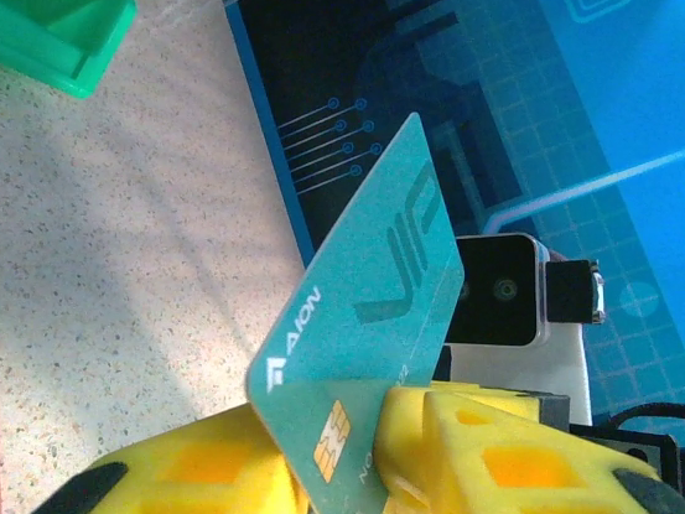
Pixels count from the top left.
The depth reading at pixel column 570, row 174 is sixty-two centimetres.
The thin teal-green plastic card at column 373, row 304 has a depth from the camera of ten centimetres.
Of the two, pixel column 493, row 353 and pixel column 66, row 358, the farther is pixel column 66, row 358.
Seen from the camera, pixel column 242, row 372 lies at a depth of forty-three centimetres.
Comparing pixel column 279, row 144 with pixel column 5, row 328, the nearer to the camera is pixel column 5, row 328.
